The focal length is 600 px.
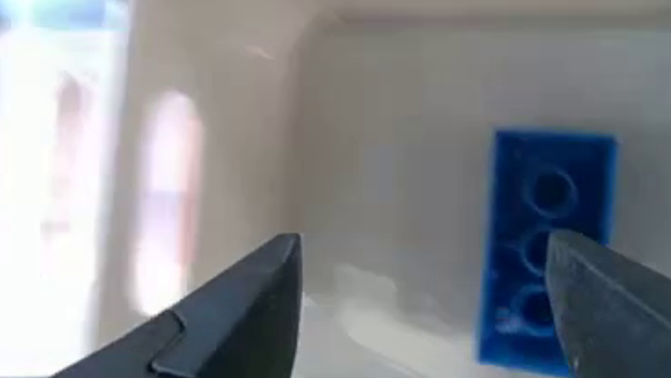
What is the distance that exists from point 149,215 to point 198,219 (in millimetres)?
20

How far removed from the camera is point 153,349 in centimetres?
6.7

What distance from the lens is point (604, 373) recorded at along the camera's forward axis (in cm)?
8.4

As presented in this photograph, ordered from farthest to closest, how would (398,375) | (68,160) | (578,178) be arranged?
1. (68,160)
2. (398,375)
3. (578,178)

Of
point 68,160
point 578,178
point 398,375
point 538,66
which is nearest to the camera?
point 578,178

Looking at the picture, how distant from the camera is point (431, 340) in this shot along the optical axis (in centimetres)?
19.7

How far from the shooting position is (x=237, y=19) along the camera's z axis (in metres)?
0.17

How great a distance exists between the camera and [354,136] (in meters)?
0.20

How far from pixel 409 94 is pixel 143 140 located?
3.47 inches

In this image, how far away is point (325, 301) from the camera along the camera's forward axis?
8.37 inches

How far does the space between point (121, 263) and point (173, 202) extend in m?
0.02

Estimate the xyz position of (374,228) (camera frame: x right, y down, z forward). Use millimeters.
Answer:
(14, 13, 205)

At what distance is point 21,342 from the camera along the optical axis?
26.7 centimetres

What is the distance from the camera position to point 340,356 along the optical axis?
0.21 meters

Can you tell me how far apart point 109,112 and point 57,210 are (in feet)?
0.45

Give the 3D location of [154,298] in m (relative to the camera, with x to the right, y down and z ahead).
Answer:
(-0.047, 0.028, 0.160)

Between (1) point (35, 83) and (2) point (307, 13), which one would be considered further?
(1) point (35, 83)

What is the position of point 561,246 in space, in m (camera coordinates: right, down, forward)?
(0.038, 0.010, 0.097)

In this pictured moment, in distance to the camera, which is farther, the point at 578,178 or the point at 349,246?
the point at 349,246

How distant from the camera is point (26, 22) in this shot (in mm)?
270

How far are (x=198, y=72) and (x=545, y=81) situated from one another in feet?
0.34

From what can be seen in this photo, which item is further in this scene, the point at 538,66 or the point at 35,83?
the point at 35,83

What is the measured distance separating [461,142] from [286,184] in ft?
0.21
